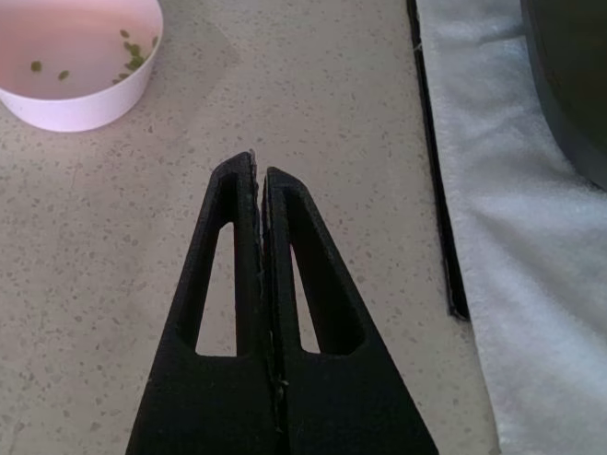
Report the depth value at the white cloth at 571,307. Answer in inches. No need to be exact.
13 inches
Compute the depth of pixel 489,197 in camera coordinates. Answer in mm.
365 millimetres
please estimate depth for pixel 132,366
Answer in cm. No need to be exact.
29 centimetres
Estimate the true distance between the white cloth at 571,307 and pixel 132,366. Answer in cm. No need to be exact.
23 centimetres
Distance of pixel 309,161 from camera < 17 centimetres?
no
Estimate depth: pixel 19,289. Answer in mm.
301 millimetres
